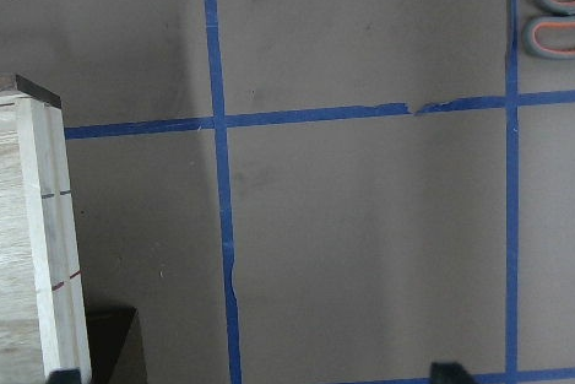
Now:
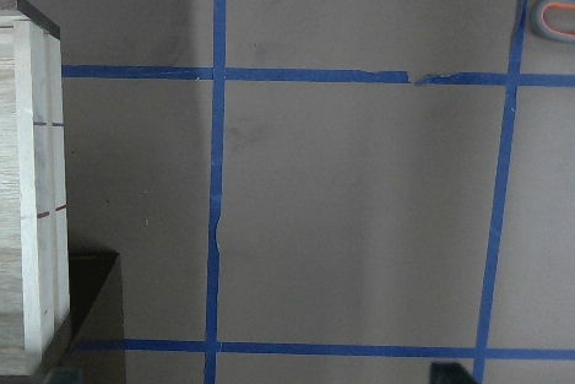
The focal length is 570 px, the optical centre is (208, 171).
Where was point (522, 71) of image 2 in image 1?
[521, 92]
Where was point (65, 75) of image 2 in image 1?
[69, 138]
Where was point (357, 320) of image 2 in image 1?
[382, 355]
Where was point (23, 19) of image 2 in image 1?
[24, 96]
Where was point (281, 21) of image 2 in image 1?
[276, 65]
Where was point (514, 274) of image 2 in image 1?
[536, 294]
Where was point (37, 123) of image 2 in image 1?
[45, 196]
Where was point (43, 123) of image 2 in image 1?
[51, 194]
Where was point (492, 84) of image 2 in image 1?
[491, 106]
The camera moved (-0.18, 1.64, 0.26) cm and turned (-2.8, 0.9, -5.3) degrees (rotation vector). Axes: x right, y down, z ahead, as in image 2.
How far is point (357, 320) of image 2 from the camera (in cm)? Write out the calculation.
Same point in image 1: (382, 355)
Lens distortion: small
Without the rotation = (382, 355) rotated by (2.8, -0.9, 5.3) degrees = (354, 338)
Shift in y = 338 - 320 = 18 px
Pixels from centre = 338 - 171 = 167 px
Depth = (focal length · move down - pixels from centre · move ahead) / shift = (570 · 1.64 - 167 · 0.26) / 18 = (934.8 - 43.42) / 18 = 891.38 / 18 = 49.5 cm
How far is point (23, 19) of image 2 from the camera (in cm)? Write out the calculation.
Same point in image 1: (24, 96)
Lens distortion: small
Without the rotation = (24, 96) rotated by (2.8, -0.9, 5.3) degrees = (22, 50)
Shift in y = 50 - 19 = 31 px
Pixels from centre = 50 - 171 = -121 px
Depth = (focal length · move down - pixels from centre · move ahead) / shift = (570 · 1.64 - (-121) · 0.26) / 31 = (934.8 - (-31.46)) / 31 = 966.26 / 31 = 31.2 cm
